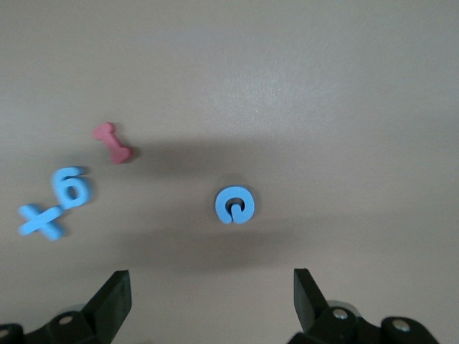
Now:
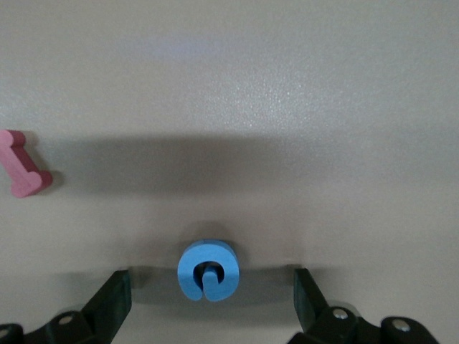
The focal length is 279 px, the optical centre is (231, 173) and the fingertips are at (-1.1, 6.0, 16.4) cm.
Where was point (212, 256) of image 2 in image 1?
[237, 194]
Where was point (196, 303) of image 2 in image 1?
[227, 227]
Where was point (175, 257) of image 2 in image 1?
[212, 197]
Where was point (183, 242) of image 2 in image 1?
[217, 187]
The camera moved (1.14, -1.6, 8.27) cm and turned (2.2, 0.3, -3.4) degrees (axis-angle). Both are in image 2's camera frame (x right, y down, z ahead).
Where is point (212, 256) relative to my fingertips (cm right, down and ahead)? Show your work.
Match in image 1: (237, 194)
Lens distortion: small
With the camera's turn undone = (237, 194) rotated by (-2.2, -0.3, 3.4) degrees = (234, 205)
Parallax in y = 205 - 256 = -51 px
Pixels from centre = 205 - 173 = 32 px
Depth = (focal length * move down - pixels from centre * move ahead) / parallax = (279 * (-1.6) - 32 * 8.27) / (-51) = (-446.4 - 264.64) / (-51) = -711.04 / (-51) = 13.9 cm
Right of the camera = (x - centre x) * depth / focal length = (212 - 231) * 13.9 / 279 = -0.9 cm
Down from the camera = (y - centre y) * depth / focal length = (256 - 173) * 13.9 / 279 = 4.1 cm
Offset = (right, down, depth) - fingertips = (-0.9, 4.1, 13.9) - (-1.1, 6.0, 16.4) = (0.2, -1.9, -2.5) cm
Would the fingertips close on that exact spot? no
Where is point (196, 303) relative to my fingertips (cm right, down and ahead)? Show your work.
Match in image 1: (227, 227)
Lens distortion: small
With the camera's turn undone = (227, 227) rotated by (-2.2, -0.3, 3.4) degrees = (222, 238)
Parallax in y = 238 - 303 = -65 px
Pixels from centre = 238 - 173 = 65 px
Depth = (focal length * move down - pixels from centre * move ahead) / parallax = (279 * (-1.6) - 65 * 8.27) / (-65) = (-446.4 - 537.55) / (-65) = -983.95 / (-65) = 15.1 cm
Right of the camera = (x - centre x) * depth / focal length = (196 - 231) * 15.1 / 279 = -1.9 cm
Down from the camera = (y - centre y) * depth / focal length = (303 - 173) * 15.1 / 279 = 7.0 cm
Offset = (right, down, depth) - fingertips = (-1.9, 7.0, 15.1) - (-1.1, 6.0, 16.4) = (-0.8, 1.0, -1.3) cm
Would the fingertips close on that exact spot? yes
